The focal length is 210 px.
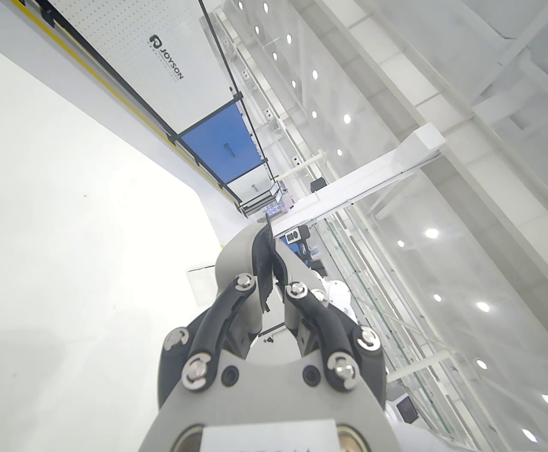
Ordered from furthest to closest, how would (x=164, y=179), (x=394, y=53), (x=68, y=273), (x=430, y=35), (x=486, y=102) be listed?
(x=394, y=53) → (x=430, y=35) → (x=486, y=102) → (x=164, y=179) → (x=68, y=273)

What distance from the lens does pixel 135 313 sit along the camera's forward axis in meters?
0.28

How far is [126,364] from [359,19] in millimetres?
5217

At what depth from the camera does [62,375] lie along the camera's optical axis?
0.18 metres

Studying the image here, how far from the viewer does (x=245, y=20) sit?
5.50 meters

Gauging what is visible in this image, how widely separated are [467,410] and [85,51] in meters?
8.01

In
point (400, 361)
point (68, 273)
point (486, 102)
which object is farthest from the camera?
point (400, 361)

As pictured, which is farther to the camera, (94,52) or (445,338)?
(445,338)

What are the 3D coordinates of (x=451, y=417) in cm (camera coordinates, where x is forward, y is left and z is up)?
(395.5, -390.7, -388.8)

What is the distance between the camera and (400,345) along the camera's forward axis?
16.188 feet

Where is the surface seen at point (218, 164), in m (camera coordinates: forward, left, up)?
(2.952, 0.811, 1.146)

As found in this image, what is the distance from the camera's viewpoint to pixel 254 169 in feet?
11.05

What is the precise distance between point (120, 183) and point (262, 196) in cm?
375.1

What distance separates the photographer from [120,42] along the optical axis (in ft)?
4.80

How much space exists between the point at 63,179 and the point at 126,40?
206.7 centimetres

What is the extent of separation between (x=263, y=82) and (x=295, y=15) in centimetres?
173.2

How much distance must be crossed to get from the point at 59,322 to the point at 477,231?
4279mm

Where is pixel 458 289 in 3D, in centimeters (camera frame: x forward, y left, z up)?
(348.9, -343.2, -93.2)

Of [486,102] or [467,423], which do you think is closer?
[486,102]

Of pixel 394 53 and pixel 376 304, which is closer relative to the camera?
pixel 394 53

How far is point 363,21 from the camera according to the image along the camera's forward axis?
3202mm

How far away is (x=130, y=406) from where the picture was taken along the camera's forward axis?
0.21m

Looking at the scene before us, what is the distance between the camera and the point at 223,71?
187.0 centimetres
